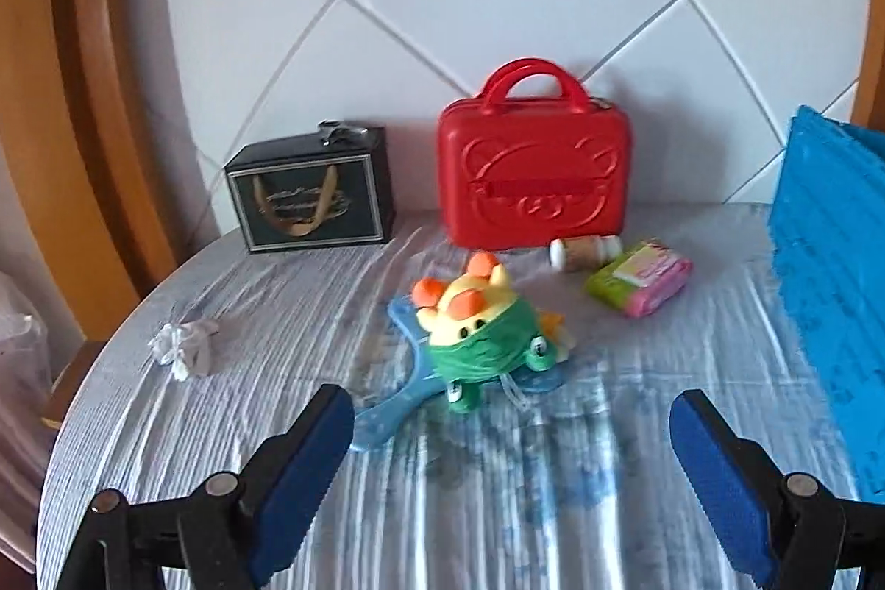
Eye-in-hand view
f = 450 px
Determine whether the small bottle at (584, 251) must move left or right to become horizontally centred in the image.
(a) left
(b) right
a
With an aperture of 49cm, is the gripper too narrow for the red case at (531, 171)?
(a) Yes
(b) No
b
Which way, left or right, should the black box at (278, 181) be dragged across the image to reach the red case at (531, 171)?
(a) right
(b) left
a
